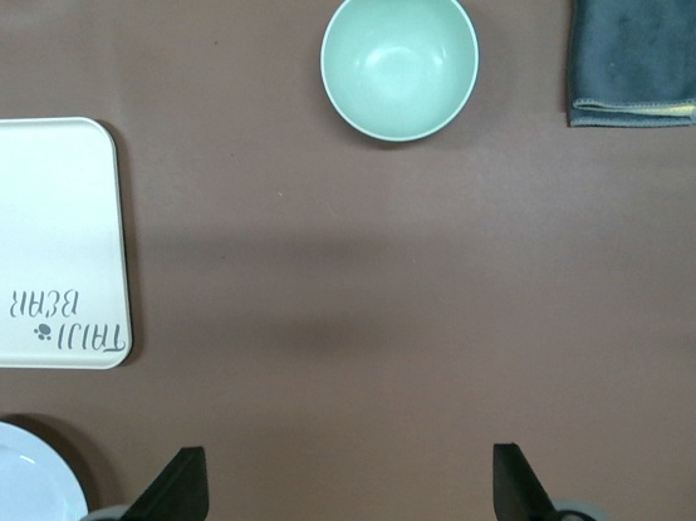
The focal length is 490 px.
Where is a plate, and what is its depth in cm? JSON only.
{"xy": [52, 268], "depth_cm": 52.3}
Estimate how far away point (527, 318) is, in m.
0.48
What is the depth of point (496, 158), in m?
0.46
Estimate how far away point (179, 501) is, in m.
0.13
